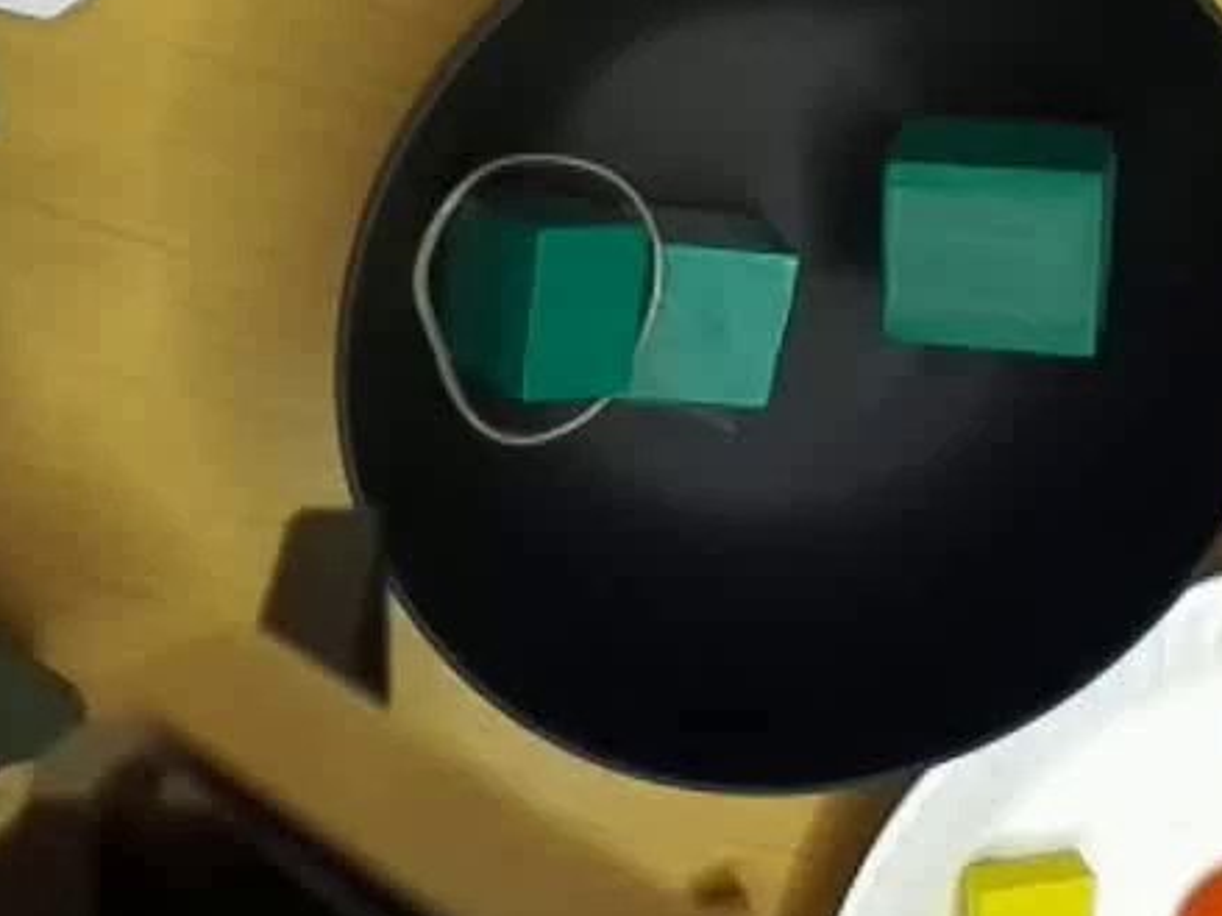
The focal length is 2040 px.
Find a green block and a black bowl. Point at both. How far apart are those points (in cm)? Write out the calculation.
Green block: at (997, 185), depth ~ 37.0 cm
Black bowl: at (775, 597), depth ~ 41.3 cm
Gap across the image ~ 8.9 cm
Depth gap = 41.3 - 37.0 = 4.3 cm
Distance = sqrt(gap across the image**2 + depth gap**2) = sqrt(8.9**2 + 4.3**2) = 9.9 cm
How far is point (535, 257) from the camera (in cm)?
35.3
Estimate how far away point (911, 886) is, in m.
0.455
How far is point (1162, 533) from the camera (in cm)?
37.9
